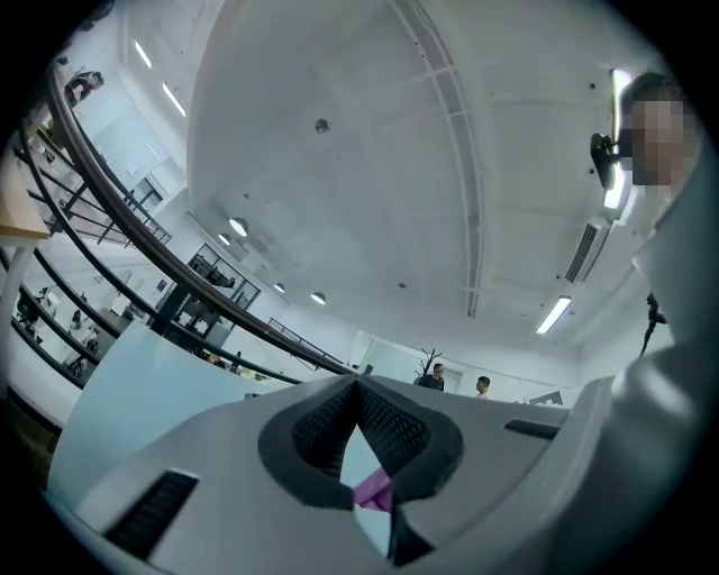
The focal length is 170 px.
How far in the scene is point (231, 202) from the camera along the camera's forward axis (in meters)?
4.44

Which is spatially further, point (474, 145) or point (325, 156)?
point (325, 156)

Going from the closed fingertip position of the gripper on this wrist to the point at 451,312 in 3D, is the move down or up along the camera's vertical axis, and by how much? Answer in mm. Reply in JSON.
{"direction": "down", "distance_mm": 652}

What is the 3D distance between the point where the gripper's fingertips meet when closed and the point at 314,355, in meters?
1.18

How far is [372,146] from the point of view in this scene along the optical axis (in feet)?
7.22

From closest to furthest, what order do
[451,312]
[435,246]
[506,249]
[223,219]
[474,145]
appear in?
[474,145] < [506,249] < [435,246] < [451,312] < [223,219]

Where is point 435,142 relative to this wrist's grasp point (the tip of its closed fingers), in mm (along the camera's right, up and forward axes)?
(976, 1994, 1623)

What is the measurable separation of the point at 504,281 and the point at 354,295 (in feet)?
15.20

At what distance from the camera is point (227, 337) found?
281.75 inches

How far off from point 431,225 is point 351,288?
394.4 centimetres

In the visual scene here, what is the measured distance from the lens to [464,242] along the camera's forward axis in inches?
109.34

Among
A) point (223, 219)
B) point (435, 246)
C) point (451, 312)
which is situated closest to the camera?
point (435, 246)

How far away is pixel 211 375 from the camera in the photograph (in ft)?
1.60

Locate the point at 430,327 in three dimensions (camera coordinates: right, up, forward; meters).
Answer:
(1.982, -1.121, 4.566)

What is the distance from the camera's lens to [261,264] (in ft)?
21.22

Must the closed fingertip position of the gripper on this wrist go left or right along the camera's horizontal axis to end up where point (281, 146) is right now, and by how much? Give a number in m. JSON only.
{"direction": "left", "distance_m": 1.635}

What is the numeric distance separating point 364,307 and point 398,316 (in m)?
1.25

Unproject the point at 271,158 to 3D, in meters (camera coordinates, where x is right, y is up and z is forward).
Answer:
(-1.976, 2.853, 2.952)

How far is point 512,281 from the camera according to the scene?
275.3 centimetres

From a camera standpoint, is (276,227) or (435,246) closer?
(435,246)

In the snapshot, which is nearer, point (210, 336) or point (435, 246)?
point (435, 246)

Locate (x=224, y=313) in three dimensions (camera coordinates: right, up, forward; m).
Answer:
(-0.646, -0.122, 0.672)

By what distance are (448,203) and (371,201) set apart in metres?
1.46

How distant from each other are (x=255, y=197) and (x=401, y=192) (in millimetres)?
4073

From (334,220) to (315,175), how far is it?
118.1 cm

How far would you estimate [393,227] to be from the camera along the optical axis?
3414 mm

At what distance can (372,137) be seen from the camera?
6.799ft
